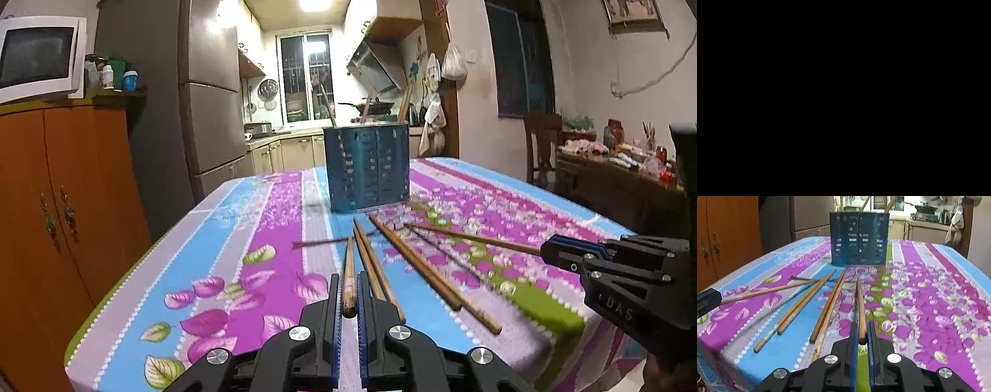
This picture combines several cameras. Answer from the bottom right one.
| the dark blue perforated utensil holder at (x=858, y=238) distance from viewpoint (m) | 0.39 |
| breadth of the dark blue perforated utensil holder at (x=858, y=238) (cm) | 15 |
